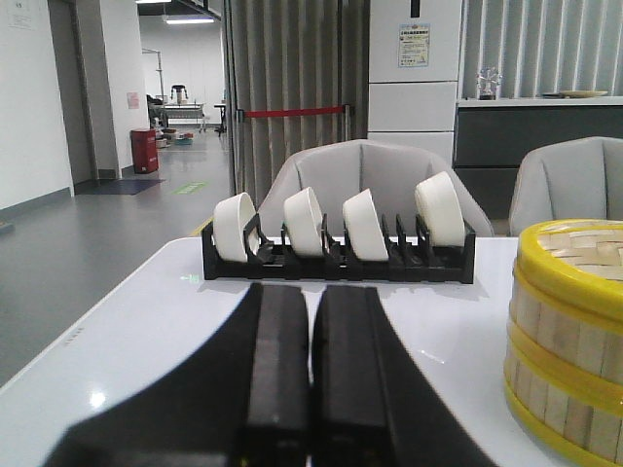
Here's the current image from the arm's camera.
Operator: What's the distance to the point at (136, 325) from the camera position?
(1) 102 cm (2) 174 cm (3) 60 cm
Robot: 3
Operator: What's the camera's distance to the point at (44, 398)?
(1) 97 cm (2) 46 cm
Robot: 2
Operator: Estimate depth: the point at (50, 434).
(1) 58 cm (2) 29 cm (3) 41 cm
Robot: 3
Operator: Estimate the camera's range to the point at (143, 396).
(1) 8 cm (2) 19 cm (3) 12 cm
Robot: 1
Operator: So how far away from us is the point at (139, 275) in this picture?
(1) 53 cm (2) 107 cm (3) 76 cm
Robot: 3
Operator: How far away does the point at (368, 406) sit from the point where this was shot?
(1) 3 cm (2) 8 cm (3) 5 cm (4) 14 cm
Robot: 2
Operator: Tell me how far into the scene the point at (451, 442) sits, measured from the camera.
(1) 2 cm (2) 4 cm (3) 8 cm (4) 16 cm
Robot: 3
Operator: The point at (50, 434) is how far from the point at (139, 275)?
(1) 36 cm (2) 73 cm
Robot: 1
